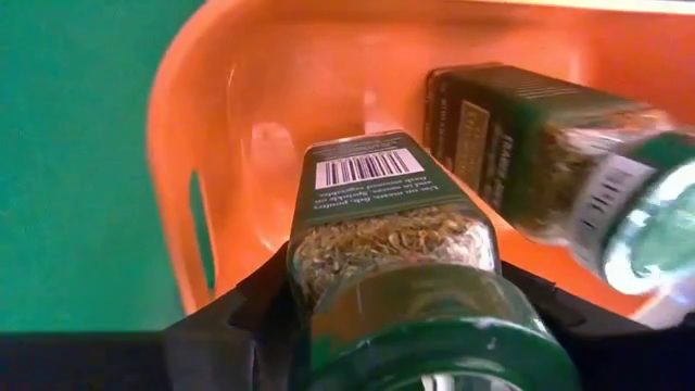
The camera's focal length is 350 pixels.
Depth reading at the green-lidded herb jar seen at (380, 224)? Tell me briefly. 7.6 cm.
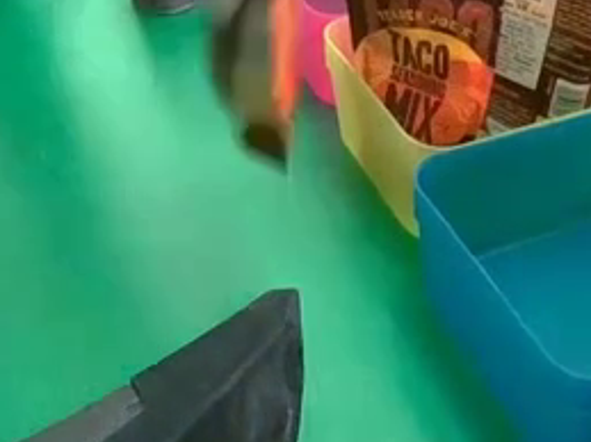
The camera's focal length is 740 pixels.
Depth reading at the spot at pixel (514, 370)? Tell me briefly. 26.9 cm.
